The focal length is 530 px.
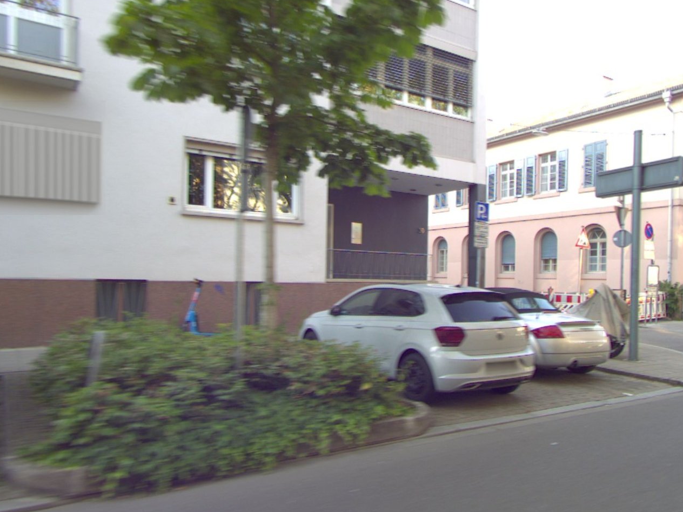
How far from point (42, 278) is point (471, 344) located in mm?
7537

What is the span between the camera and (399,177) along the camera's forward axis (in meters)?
15.5

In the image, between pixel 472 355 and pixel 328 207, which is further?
pixel 328 207

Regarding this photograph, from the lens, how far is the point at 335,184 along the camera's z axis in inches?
293

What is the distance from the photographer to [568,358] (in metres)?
8.13

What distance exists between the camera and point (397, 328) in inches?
267

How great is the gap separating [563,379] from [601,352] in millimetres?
814

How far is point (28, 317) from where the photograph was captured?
9205 mm

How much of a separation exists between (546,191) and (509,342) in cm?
2181

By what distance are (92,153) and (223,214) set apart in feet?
9.13

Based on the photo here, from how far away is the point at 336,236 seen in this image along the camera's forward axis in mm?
15806

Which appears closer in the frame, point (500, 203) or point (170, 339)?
point (170, 339)

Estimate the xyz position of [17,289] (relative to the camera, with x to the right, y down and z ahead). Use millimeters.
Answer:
(-5704, 567, 9102)

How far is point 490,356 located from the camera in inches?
252

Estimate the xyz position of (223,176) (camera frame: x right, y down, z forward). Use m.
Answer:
(-3.65, -2.34, 16.42)

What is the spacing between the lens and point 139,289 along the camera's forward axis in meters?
10.5

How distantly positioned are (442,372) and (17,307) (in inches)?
293

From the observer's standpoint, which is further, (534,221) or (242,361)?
(534,221)

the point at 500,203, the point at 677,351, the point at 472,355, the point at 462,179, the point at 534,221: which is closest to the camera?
the point at 472,355

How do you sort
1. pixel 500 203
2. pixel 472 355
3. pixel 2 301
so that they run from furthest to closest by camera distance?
pixel 500 203
pixel 2 301
pixel 472 355

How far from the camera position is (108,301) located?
33.1ft

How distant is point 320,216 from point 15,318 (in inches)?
259

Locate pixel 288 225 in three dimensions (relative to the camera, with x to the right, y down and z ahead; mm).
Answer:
(-1205, -665, 12127)
